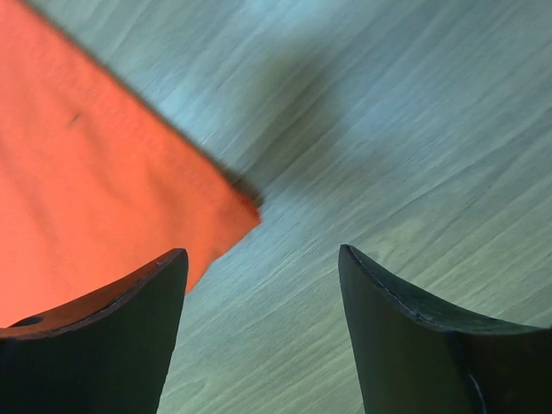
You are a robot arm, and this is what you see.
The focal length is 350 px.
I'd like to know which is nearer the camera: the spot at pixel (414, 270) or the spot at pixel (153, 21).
The spot at pixel (153, 21)
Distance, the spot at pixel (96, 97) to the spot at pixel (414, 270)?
19.1 cm
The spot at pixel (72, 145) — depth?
17.8 cm
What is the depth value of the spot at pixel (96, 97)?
16.8 cm
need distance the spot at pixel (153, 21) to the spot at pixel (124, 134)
5.4 cm
